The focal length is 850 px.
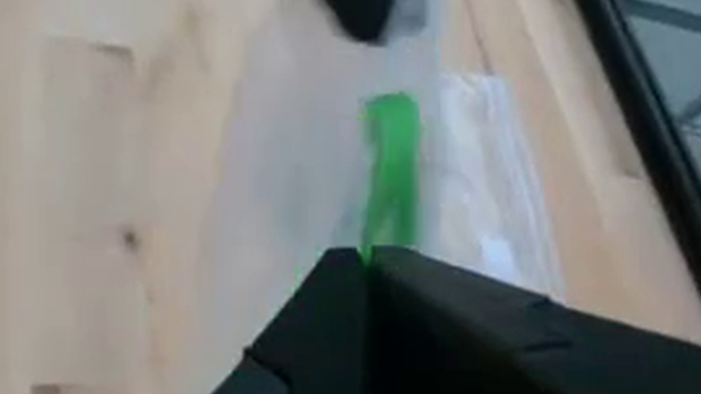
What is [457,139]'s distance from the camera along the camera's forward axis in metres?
0.454

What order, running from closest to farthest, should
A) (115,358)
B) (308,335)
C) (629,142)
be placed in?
(308,335), (115,358), (629,142)

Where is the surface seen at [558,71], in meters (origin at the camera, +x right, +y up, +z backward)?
(0.128, 0.078, -0.533)

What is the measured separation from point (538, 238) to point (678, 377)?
38.9 cm

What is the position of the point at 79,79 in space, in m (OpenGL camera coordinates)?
(-0.118, 0.051, -0.356)

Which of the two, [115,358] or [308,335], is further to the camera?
[115,358]

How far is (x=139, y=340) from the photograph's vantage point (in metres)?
0.313

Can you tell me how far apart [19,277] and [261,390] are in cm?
25.9

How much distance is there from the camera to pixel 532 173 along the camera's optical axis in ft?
1.545

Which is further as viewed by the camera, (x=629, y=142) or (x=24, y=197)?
(x=629, y=142)

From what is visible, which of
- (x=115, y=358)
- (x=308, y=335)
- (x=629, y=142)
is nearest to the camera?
(x=308, y=335)

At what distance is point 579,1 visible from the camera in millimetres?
583

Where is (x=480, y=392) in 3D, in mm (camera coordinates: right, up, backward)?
(11, -16, -72)

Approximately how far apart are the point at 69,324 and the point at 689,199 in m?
0.361

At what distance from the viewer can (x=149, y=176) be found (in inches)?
13.74

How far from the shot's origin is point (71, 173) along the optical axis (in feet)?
1.088

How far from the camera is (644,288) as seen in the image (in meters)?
0.467

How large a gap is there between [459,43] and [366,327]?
431 millimetres

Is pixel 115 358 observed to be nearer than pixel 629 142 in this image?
Yes

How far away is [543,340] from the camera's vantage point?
71 mm

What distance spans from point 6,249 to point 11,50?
0.094m

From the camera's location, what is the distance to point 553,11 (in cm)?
56.8

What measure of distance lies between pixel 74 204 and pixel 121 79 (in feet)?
0.226
